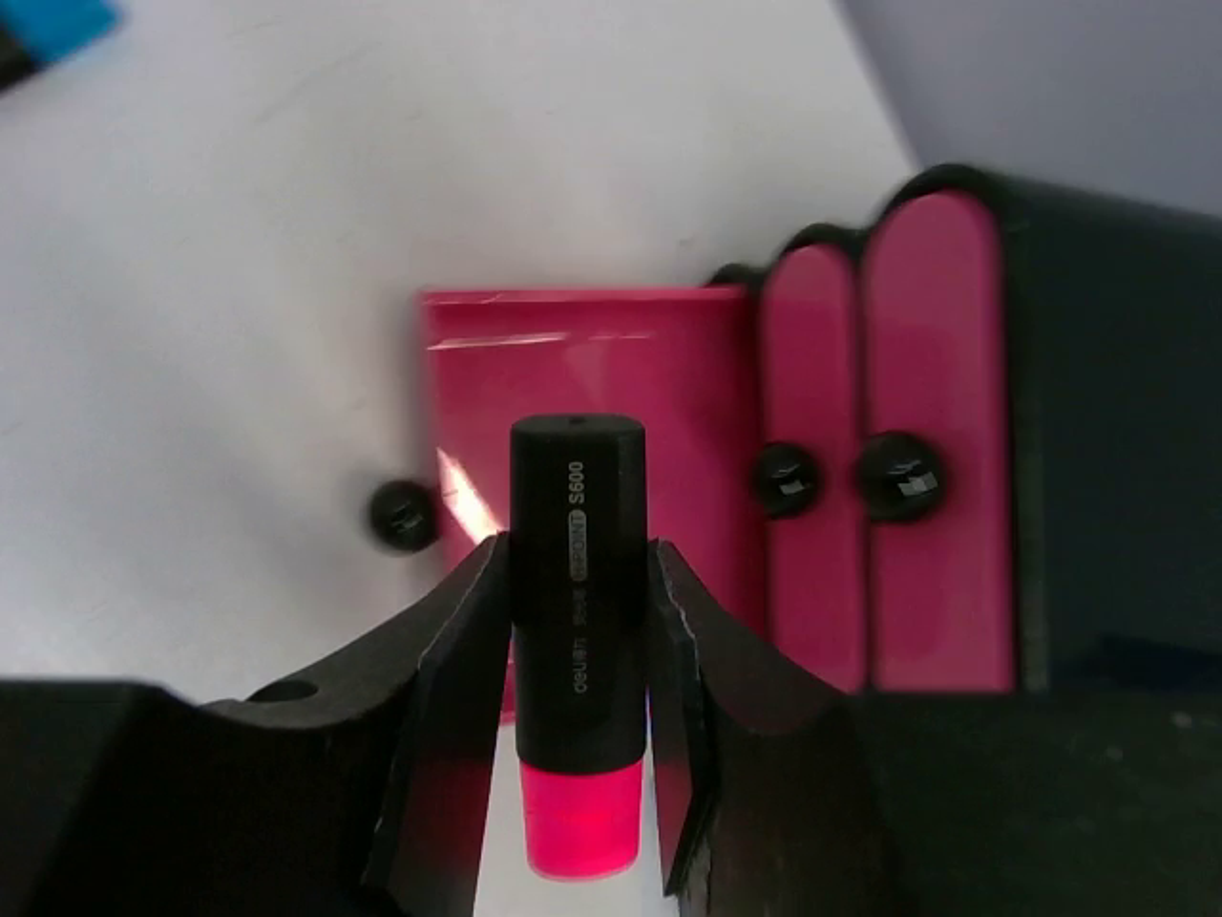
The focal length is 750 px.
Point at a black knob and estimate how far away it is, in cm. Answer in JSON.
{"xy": [902, 469], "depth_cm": 22.8}
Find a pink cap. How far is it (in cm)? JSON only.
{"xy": [583, 820], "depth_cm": 14.4}
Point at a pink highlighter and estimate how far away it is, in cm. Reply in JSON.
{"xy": [575, 463], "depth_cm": 13.4}
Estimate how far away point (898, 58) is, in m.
0.434
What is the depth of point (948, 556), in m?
0.230
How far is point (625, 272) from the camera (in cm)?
36.3
